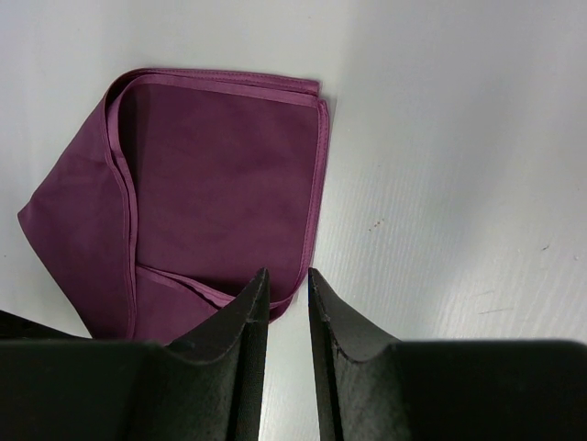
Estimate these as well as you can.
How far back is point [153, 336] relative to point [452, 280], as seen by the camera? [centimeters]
11.3cm.
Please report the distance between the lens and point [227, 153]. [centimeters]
28.7cm.
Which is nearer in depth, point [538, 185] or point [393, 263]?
Point [538, 185].
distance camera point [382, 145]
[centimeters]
24.6cm.
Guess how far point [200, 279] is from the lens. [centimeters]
32.7cm.
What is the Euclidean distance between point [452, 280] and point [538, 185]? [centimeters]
8.1cm.
